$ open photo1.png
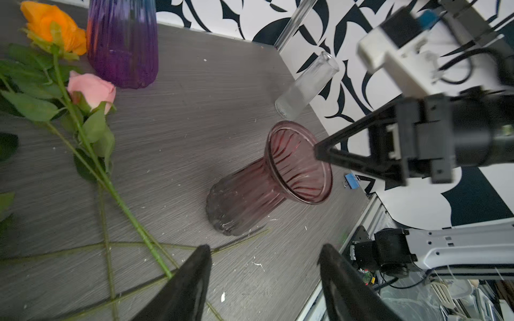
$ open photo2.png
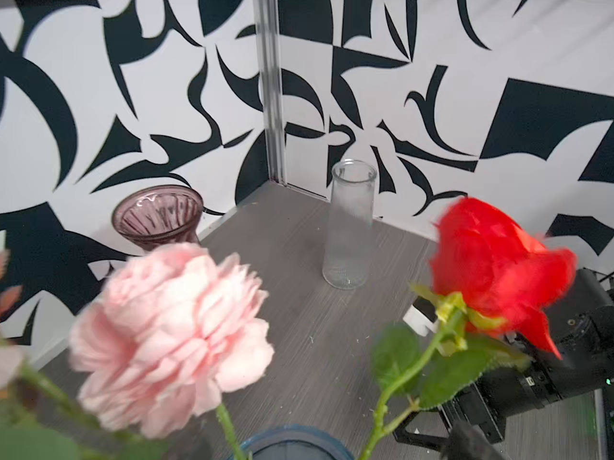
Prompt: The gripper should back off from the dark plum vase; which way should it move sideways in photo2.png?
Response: right

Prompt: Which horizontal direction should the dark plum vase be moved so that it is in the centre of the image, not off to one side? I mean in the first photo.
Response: right

